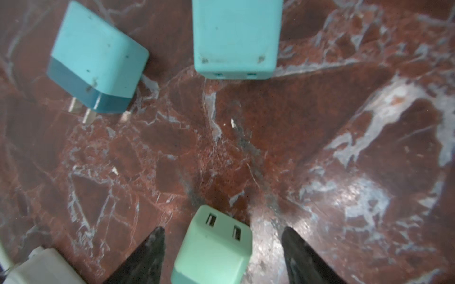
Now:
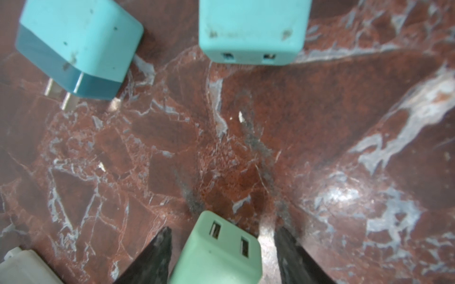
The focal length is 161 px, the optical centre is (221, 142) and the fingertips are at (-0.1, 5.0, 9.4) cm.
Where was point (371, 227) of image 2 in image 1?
[348, 213]
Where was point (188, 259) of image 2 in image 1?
[188, 244]
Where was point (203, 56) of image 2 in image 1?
[199, 74]
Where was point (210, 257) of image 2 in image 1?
[206, 241]
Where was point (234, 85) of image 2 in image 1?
[225, 96]
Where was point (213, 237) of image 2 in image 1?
[210, 225]
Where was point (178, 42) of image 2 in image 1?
[178, 62]
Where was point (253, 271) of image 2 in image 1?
[244, 251]
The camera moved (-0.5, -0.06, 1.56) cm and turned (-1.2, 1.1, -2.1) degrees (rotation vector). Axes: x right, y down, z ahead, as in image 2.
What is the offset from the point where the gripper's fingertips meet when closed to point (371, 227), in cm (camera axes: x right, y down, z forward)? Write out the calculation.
In image 1: (348, 213)
Lens distortion: small
Corrected for the turn = (348, 213) rotated by (1.2, -1.1, 2.1) degrees = (339, 212)
Parallax in x = 339 - 371 = -32 px
Pixels from centre = 339 - 221 = 118 px
Depth = (focal length · move right - pixels from centre · move ahead) / parallax = (161 · (-0.5) - 118 · 1.56) / (-32) = (-80.5 - 184.08) / (-32) = -264.58 / (-32) = 8.3 cm
Right of the camera ≈ 7.7 cm
Down from the camera ≈ 4.1 cm
From the fingertips = (right, down, depth) - fingertips = (7.7, 4.1, 8.3) - (-0.1, 5.0, 9.4) = (7.8, -0.9, -1.1) cm
Between the fingers? no
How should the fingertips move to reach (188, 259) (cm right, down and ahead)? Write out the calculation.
In image 1: (188, 244)
Lens distortion: small
Corrected for the turn = (188, 244) rotated by (1.2, -1.1, 2.1) degrees = (182, 238)
Parallax in y = 238 - 259 = -21 px
Pixels from centre = 238 - 142 = 96 px
Depth = (focal length · move down - pixels from centre · move ahead) / parallax = (161 · (-0.06) - 96 · 1.56) / (-21) = (-9.66 - 149.76) / (-21) = -159.42 / (-21) = 7.6 cm
Right of the camera ≈ -1.6 cm
Down from the camera ≈ 5.2 cm
From the fingertips = (right, down, depth) - fingertips = (-1.6, 5.2, 7.6) - (-0.1, 5.0, 9.4) = (-1.5, 0.2, -1.8) cm
Between the fingers? yes
